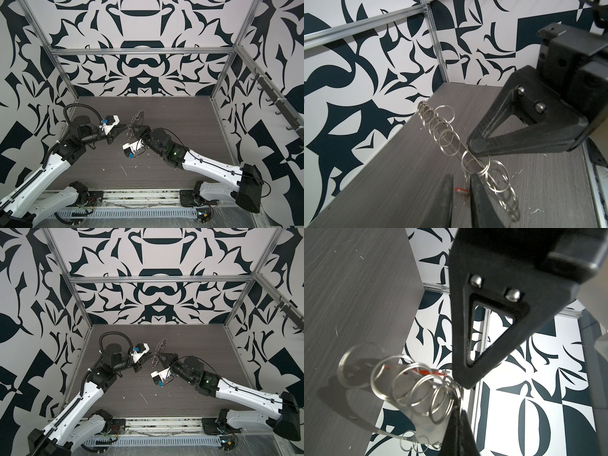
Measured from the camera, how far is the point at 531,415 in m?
0.565

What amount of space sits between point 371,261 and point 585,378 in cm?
100.1

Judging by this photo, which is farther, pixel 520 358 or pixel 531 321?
pixel 520 358

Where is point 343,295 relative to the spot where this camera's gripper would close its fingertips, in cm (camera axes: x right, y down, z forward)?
(-26.7, -15.4, 21.5)

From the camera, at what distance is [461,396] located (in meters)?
0.104

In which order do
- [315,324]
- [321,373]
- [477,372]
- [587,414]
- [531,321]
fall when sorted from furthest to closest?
[587,414], [321,373], [315,324], [477,372], [531,321]

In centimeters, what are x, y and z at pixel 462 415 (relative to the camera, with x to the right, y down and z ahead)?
(0.5, 4.6, 8.5)

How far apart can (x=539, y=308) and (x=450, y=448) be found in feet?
0.255

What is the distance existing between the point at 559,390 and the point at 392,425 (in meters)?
0.787

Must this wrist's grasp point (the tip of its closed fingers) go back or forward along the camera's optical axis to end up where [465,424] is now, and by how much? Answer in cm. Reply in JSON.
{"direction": "back", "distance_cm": 1.7}

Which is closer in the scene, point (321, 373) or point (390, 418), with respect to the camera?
point (321, 373)

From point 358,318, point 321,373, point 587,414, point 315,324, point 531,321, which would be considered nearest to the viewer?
point 531,321

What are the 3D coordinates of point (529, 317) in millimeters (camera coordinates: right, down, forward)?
(38, -12, 64)

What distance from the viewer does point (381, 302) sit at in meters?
0.438

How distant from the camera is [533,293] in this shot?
0.198ft

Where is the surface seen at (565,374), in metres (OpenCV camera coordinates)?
(0.554, 0.155, 0.627)

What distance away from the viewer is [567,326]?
72.7 centimetres

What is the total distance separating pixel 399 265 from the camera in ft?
1.627

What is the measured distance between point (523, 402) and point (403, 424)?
55.7 cm

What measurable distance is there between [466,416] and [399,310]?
555mm

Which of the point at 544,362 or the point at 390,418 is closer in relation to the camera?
the point at 390,418

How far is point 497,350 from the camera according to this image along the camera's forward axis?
0.253ft

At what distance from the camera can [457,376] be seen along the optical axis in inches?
3.63

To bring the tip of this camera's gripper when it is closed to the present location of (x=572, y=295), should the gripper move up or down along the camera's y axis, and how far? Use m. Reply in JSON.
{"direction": "up", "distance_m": 0.070}

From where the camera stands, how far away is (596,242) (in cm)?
4.5

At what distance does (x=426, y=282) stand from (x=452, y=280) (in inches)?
31.88

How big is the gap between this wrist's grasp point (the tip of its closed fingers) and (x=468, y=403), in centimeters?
54.7
